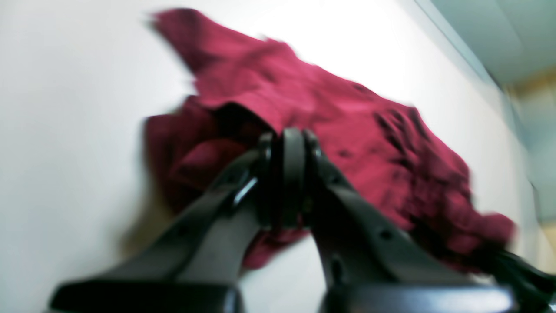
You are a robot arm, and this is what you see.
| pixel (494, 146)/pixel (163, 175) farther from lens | pixel (494, 146) |
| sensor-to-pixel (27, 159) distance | 5.7 in |
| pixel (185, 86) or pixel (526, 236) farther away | pixel (526, 236) |
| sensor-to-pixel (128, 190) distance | 6.5 in |
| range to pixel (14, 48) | 6.0 in |
